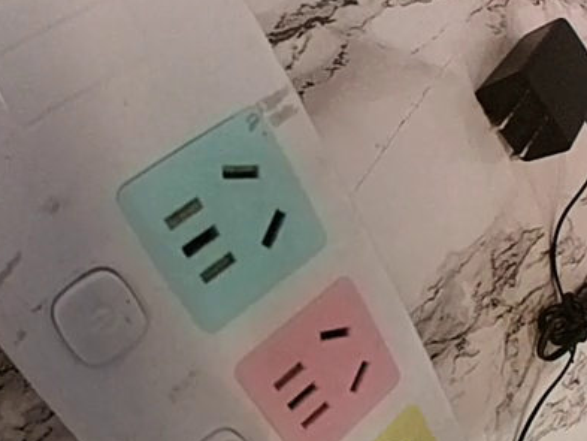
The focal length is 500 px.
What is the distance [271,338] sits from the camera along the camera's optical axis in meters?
0.10

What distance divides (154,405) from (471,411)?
138 mm

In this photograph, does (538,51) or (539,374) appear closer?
(538,51)

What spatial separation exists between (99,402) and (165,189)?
4.2 cm

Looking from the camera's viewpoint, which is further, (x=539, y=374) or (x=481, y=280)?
(x=539, y=374)

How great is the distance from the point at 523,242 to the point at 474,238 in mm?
33

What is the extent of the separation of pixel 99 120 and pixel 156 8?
25 millimetres

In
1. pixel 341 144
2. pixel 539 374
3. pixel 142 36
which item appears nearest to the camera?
pixel 142 36

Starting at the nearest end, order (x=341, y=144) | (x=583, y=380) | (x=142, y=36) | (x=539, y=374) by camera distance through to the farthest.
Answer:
(x=142, y=36) → (x=341, y=144) → (x=539, y=374) → (x=583, y=380)

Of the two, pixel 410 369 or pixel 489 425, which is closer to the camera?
pixel 410 369

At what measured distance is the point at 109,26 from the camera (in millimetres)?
85

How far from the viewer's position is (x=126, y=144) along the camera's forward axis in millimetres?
87

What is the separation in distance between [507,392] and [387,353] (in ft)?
0.35

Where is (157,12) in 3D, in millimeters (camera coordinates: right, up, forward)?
(-26, 40, 89)

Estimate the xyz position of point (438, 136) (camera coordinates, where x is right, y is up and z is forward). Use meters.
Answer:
(0.050, 0.029, 0.167)

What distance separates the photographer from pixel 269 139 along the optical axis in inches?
3.99

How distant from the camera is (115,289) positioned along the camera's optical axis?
85 mm

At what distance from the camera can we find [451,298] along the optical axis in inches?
6.76

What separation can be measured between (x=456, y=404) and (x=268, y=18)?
5.87 inches

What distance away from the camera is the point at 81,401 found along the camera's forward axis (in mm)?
83

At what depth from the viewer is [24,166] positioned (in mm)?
78

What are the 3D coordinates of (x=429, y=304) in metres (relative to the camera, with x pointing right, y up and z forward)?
(0.046, -0.028, 0.166)

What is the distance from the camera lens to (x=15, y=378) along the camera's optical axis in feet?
0.34
